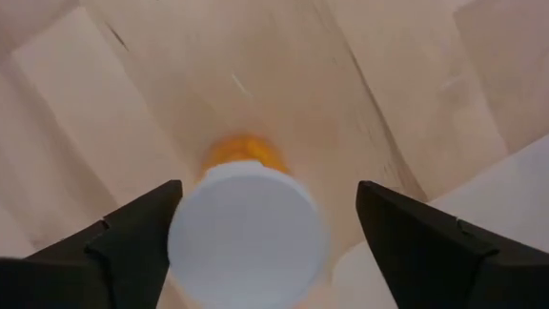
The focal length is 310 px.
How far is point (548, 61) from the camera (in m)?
0.14
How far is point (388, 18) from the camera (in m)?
0.14
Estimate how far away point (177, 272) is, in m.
0.07
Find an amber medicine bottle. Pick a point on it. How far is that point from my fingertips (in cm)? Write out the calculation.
Where the fingertips would meet: pixel (275, 192), depth ≈ 10.9 cm
Amber medicine bottle: pixel (247, 237), depth ≈ 7.3 cm
Ahead = object depth - fingertip depth = 7.3 - 10.9 = -3.6 cm
Right of the fingertips ≈ -1.0 cm
Down from the fingertips ≈ 0.5 cm
Total distance = √(ahead² + right² + down²) = √((-3.6)² + (-1.0)² + 0.5²) = 3.8 cm
